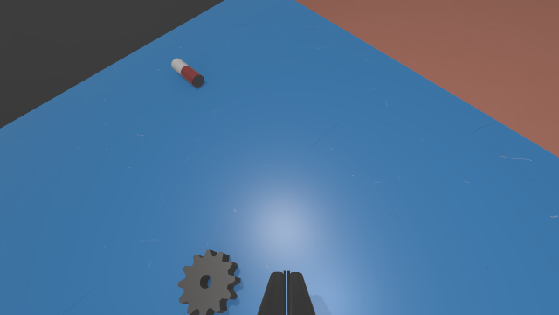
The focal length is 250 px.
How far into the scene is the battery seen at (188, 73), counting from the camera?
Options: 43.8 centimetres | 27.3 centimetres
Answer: 27.3 centimetres
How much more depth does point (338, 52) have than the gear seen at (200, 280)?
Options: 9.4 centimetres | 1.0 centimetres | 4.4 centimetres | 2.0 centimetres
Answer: 9.4 centimetres
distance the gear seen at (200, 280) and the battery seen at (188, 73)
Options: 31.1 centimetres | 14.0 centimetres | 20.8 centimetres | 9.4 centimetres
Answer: 20.8 centimetres
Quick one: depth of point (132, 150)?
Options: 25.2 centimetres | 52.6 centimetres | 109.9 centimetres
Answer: 25.2 centimetres
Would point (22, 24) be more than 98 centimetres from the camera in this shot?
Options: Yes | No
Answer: No
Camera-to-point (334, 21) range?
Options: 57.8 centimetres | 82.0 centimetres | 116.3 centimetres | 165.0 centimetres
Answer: 165.0 centimetres
